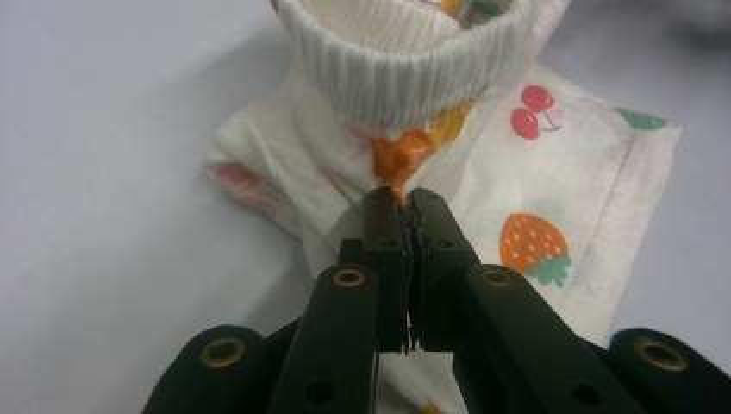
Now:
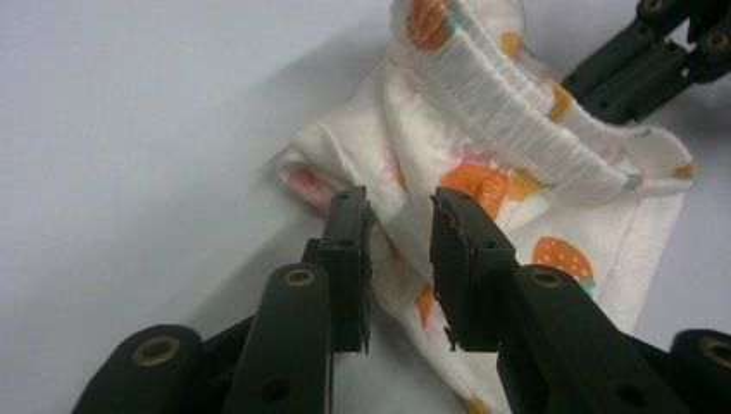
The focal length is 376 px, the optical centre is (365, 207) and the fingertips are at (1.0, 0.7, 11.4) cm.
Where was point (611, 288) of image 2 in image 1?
[589, 265]
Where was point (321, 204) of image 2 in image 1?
[253, 200]
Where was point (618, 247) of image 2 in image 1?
[598, 218]
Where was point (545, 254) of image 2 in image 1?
[515, 233]
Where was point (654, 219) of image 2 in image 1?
[641, 182]
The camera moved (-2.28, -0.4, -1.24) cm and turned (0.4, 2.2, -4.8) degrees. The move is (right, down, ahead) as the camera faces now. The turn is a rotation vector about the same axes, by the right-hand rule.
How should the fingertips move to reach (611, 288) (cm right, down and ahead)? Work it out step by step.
In image 1: (589, 265)
Lens distortion: small
With the camera's turn undone = (589, 265) rotated by (-0.4, -2.2, 4.8) degrees = (565, 284)
Shift in x = 565 − 611 = -46 px
Pixels from centre = 565 − 365 = 200 px
Depth = (focal length × move right − pixels from centre × move ahead) / shift = (376 × (-2.28) − 200 × (-1.24)) / (-46) = (-857.28 − (-248)) / (-46) = -609.28 / (-46) = 13.2 cm
Right of the camera = (x − centre x) × depth / focal length = (611 − 365) × 13.2 / 376 = 8.6 cm
Down from the camera = (y − centre y) × depth / focal length = (288 − 207) × 13.2 / 376 = 2.8 cm
Offset = (right, down, depth) − fingertips = (8.6, 2.8, 13.2) − (1.0, 0.7, 11.4) = (7.6, 2.1, 1.8) cm
Would closing now pinch that exact spot? no
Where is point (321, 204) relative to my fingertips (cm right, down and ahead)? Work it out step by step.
In image 1: (253, 200)
Lens distortion: small
With the camera's turn undone = (253, 200) rotated by (-0.4, -2.2, 4.8) degrees = (238, 192)
Shift in x = 238 − 321 = -83 px
Pixels from centre = 238 − 365 = -127 px
Depth = (focal length × move right − pixels from centre × move ahead) / shift = (376 × (-2.28) − (-127) × (-1.24)) / (-83) = (-857.28 − 157.48) / (-83) = -1014.76 / (-83) = 12.2 cm
Right of the camera = (x − centre x) × depth / focal length = (321 − 365) × 12.2 / 376 = -1.4 cm
Down from the camera = (y − centre y) × depth / focal length = (204 − 207) × 12.2 / 376 = -0.1 cm
Offset = (right, down, depth) − fingertips = (-1.4, -0.1, 12.2) − (1.0, 0.7, 11.4) = (-2.4, -0.8, 0.8) cm
Would closing now pinch that exact spot? maybe
